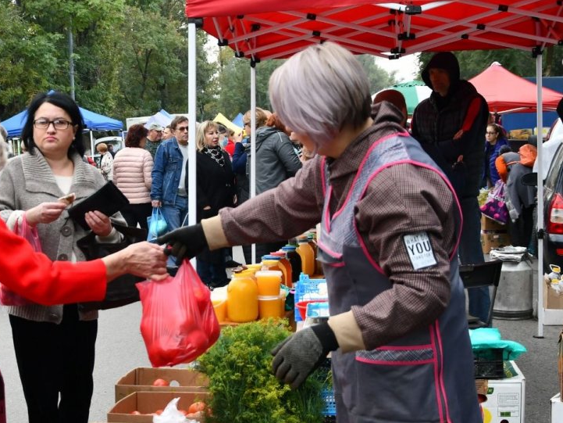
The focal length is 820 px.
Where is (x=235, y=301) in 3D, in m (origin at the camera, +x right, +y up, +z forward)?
(-0.35, -0.69, 6.31)

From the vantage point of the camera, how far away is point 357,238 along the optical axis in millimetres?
2292

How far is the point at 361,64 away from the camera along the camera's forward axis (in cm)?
241

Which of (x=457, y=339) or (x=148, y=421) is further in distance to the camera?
(x=148, y=421)

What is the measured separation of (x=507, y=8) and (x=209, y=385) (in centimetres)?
395

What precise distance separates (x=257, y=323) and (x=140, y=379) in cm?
114

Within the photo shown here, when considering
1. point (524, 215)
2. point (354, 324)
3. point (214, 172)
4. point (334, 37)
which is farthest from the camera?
point (524, 215)

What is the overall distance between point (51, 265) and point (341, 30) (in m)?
5.81

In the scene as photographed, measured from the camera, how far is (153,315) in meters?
3.17

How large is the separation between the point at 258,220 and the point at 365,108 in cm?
66

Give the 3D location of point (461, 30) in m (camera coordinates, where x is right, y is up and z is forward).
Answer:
(1.65, 1.66, 7.74)

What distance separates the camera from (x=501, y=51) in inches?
1225

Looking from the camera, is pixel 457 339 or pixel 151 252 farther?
pixel 151 252

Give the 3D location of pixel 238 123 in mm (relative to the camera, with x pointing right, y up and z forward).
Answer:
(-2010, 4078, 38519)

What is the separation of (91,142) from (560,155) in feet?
81.0

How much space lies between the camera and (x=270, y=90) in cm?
242

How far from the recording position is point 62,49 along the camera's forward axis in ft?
121

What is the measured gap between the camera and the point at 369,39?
8.34 m

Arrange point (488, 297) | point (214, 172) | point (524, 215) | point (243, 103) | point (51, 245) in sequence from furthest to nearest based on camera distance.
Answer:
point (243, 103) > point (524, 215) > point (214, 172) > point (488, 297) > point (51, 245)

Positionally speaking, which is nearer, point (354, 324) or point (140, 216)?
point (354, 324)

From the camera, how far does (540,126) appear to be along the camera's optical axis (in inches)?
310

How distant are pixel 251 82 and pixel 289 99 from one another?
276 inches

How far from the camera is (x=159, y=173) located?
33.8 feet
